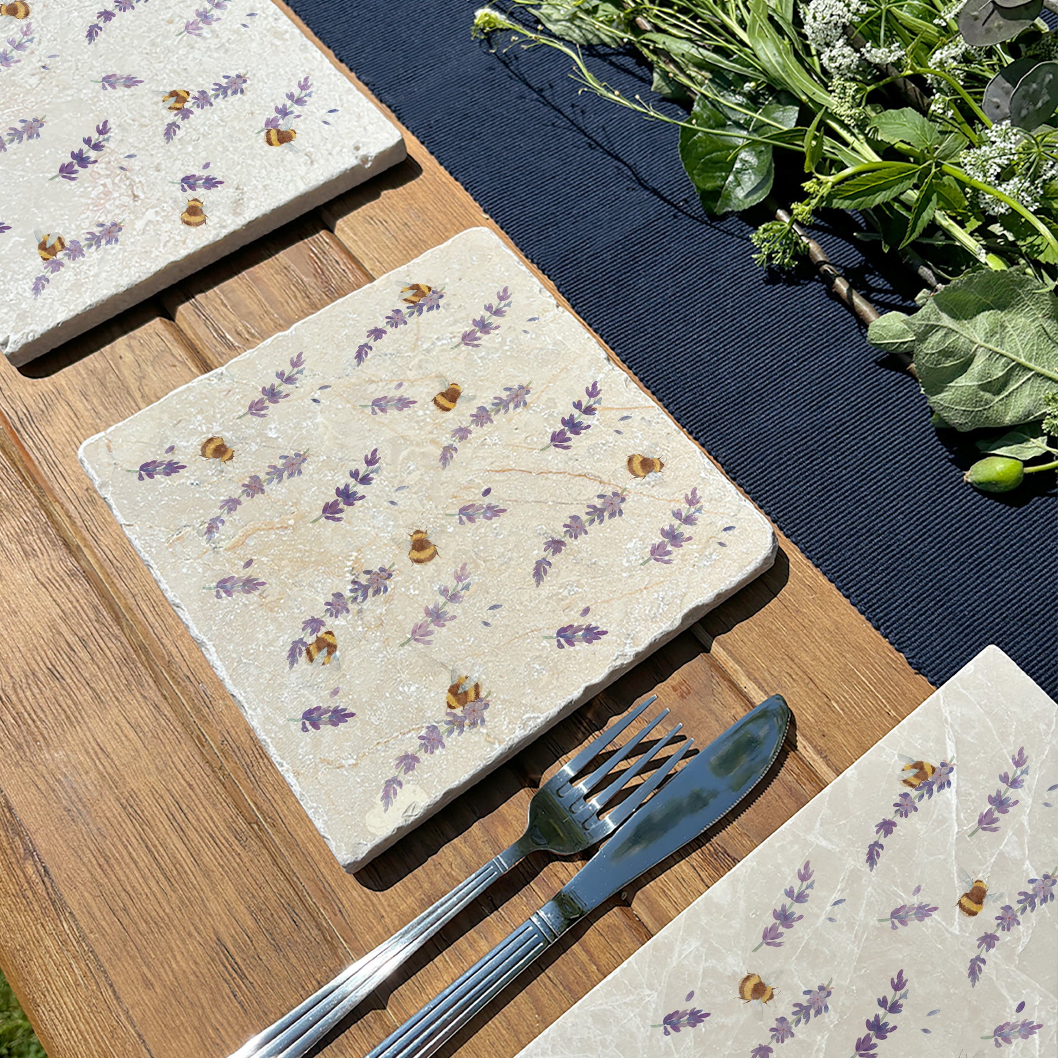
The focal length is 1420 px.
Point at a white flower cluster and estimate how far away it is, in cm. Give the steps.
Location: (1000, 165)
Endpoints: (985, 130), (1026, 209)
Apparent span = sqrt((1026 - 985)^2 + (209 - 130)^2) = 89 px
Real span ≈ 3.5 cm
Depth = focal length * real span / apparent span = 1420 * 3.5 / 89 = 55.8 cm
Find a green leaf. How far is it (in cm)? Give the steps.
Location: (731, 148)
Endpoints: (709, 213), (749, 99)
Apparent span = sqrt((749 - 709)^2 + (213 - 99)^2) = 121 px
Real span ≈ 5.3 cm
Depth = focal length * real span / apparent span = 1420 * 5.3 / 121 = 62.2 cm
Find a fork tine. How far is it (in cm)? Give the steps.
Location: (602, 741)
Endpoints: (556, 776), (656, 695)
Apparent span = sqrt((656 - 556)^2 + (776 - 695)^2) = 129 px
Real span ≈ 4.5 cm
Depth = focal length * real span / apparent span = 1420 * 4.5 / 129 = 49.5 cm
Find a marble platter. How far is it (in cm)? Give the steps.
Location: (424, 530)
Endpoints: (160, 578), (726, 483)
Apparent span = sqrt((726 - 160)^2 + (578 - 483)^2) = 574 px
Real span ≈ 21.6 cm
Depth = focal length * real span / apparent span = 1420 * 21.6 / 574 = 53.4 cm
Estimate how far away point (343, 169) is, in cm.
61.3
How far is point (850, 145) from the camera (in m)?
0.613
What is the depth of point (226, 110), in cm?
62.4
